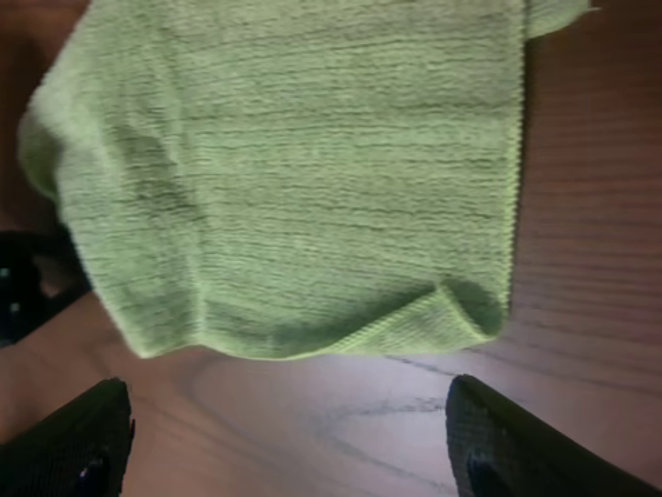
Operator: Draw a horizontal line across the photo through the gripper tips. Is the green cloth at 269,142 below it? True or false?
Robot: False.
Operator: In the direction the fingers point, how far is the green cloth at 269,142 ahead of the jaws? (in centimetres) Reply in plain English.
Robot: The forward distance from the fingertips along the gripper's axis to the green cloth at 269,142 is 13.9 centimetres.
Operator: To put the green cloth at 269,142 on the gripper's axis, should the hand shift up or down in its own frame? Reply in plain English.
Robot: In the gripper frame, pointing straight at the green cloth at 269,142 requires the gripper to move up.
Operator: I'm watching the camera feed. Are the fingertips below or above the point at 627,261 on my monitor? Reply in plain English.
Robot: The fingertips appear below the point at 627,261 in the photo.
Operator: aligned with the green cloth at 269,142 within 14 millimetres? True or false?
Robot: false
